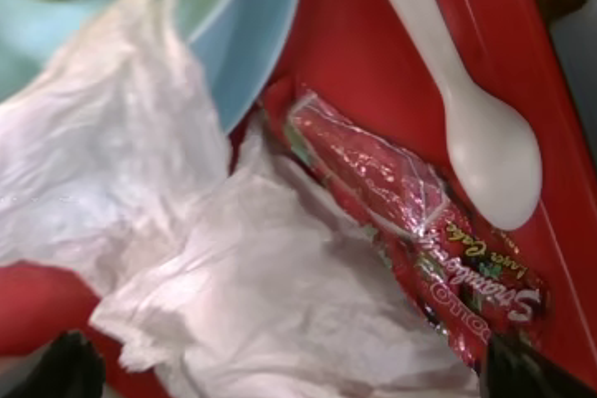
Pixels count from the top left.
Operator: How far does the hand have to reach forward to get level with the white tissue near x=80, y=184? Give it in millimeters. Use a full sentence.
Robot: In the pointing direction, the distance still to close between the jaws and the white tissue near x=80, y=184 is 48 millimeters.
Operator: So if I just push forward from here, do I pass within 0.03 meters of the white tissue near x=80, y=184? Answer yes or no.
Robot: No
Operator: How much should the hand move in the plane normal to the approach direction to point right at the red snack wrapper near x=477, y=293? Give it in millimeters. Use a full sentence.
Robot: To center the red snack wrapper near x=477, y=293 on the tool axis, the gripper moves 63 millimeters right and 44 millimeters down.
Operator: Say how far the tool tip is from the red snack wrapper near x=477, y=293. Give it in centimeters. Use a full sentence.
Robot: From the end effector fingertips to the red snack wrapper near x=477, y=293 it is 10.6 centimeters.
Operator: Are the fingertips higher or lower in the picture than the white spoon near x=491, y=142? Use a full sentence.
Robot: The fingertips are lower in the picture.
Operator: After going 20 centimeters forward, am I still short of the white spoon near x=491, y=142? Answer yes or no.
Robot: No
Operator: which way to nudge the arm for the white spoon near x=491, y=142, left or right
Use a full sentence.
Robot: To grasp the white spoon near x=491, y=142, the jaws have to slide right.
